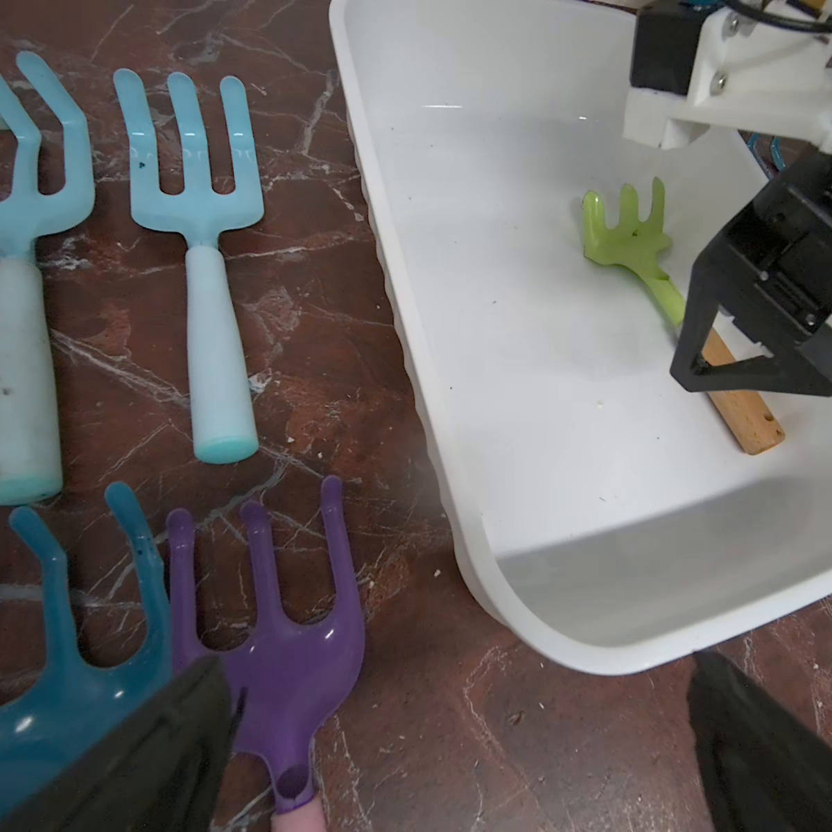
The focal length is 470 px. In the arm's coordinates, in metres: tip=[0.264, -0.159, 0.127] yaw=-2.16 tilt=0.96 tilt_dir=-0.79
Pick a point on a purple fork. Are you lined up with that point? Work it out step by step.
Purple fork: pixel (296, 663)
Going straight down, the gripper lands at: (384, 669)
Offset right in the image ≈ -0.036 m
Offset up in the image ≈ 0.003 m
Image right, in the arm's axes = (cos(yaw), sin(yaw)) = (cos(-2.16), sin(-2.16)) = (-0.556, -0.831)
Image up, in the arm's axes = (-sin(yaw), cos(yaw)) = (0.831, -0.556)
Move = offset right * image right + offset up * image up = -0.036 * (-0.556, -0.831) + 0.003 * (0.831, -0.556) = (0.023, 0.028) m
Goal = tip + move = (0.264, -0.159) + (0.023, 0.028) = (0.287, -0.131) m
Length of the move = sqrt(0.023^2 + 0.028^2) = 0.036 m
Lined up (within 0.02 m)? 0.036 >= 0.02, so no
